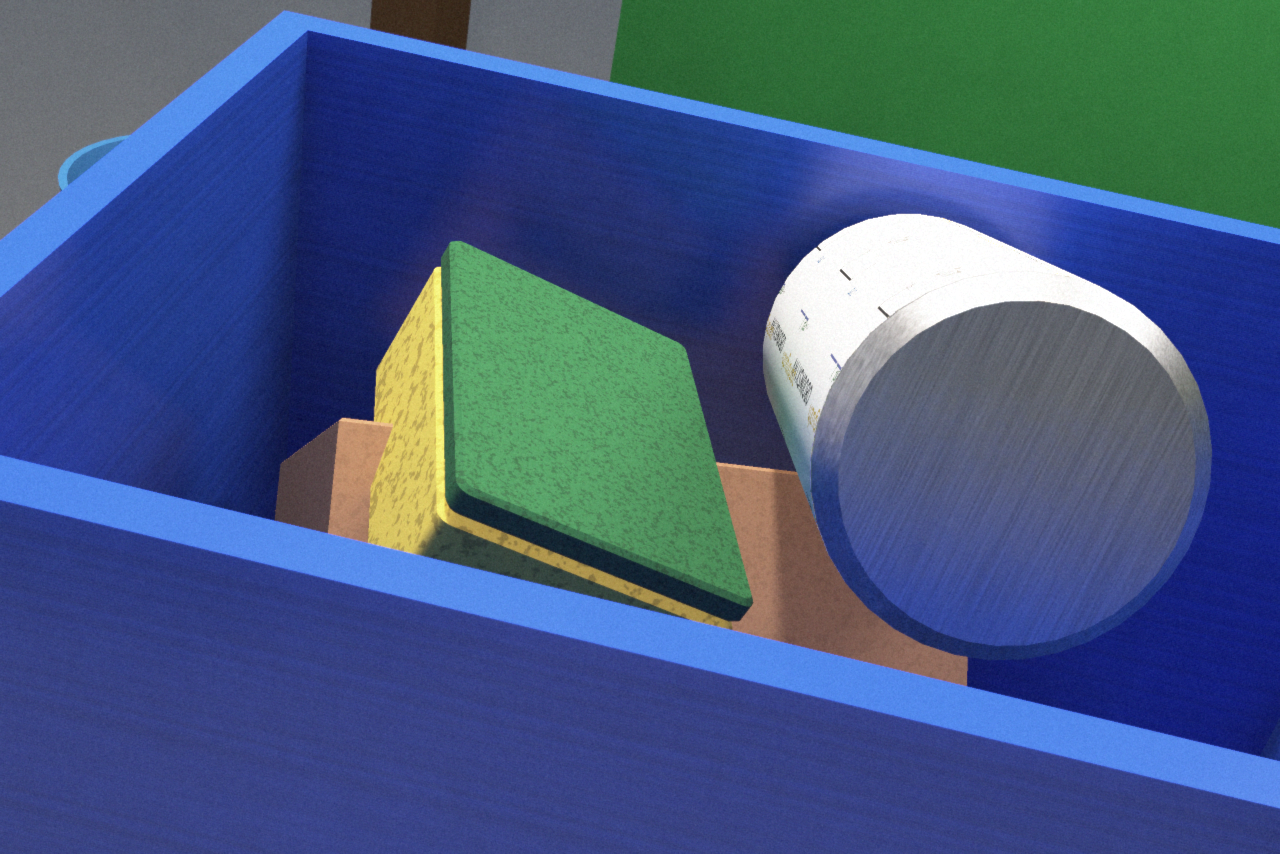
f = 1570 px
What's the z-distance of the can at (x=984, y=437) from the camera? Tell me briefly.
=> Around 25.4 cm.
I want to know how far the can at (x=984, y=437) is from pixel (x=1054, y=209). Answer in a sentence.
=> It's about 12.8 cm.
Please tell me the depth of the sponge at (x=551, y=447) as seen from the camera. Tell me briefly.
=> Maybe 28.9 cm.
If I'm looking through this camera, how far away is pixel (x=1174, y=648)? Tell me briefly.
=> 42.2 cm from the camera.
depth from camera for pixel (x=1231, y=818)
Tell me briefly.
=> 20.3 cm.
